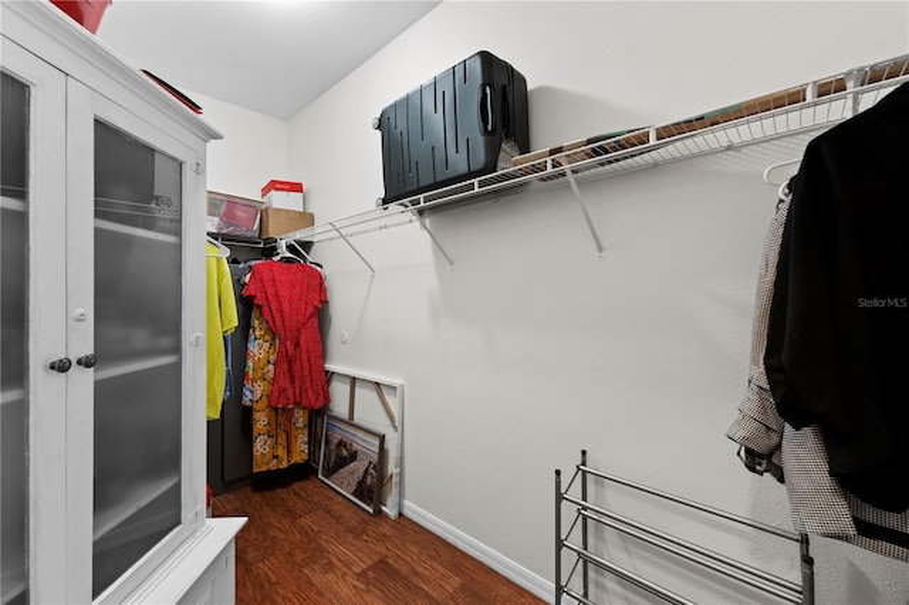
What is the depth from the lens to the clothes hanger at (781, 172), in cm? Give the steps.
Opposite edges: (766, 183), (797, 158)
Actual size parallel to the image plane ≈ 11.2 cm
Apparent size = sqrt((797 - 766)^2 + (183 - 158)^2) = 40 px
Focal length ≈ 370 px
Depth = focal length * actual size / apparent size = 370 * 11.2 / 40 = 103.6 cm
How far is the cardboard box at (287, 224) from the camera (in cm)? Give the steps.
Opposite edges: (260, 222), (314, 222)
Actual size parallel to the image plane ≈ 39.1 cm
Apparent size = 314 - 260 = 54 px
Depth = focal length * actual size / apparent size = 370 * 39.1 / 54 = 267.9 cm
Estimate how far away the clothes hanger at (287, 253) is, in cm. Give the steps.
Opposite edges: (271, 258), (307, 261)
Actual size parallel to the image plane ≈ 24.6 cm
Apparent size = sqrt((307 - 271)^2 + (261 - 258)^2) = 36 px
Depth = focal length * actual size / apparent size = 370 * 24.6 / 36 = 252.8 cm
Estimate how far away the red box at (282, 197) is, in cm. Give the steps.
Opposite edges: (260, 192), (304, 197)
Actual size parallel to the image plane ≈ 32.4 cm
Apparent size = sqrt((304 - 260)^2 + (197 - 192)^2) = 44 px
Depth = focal length * actual size / apparent size = 370 * 32.4 / 44 = 272.5 cm
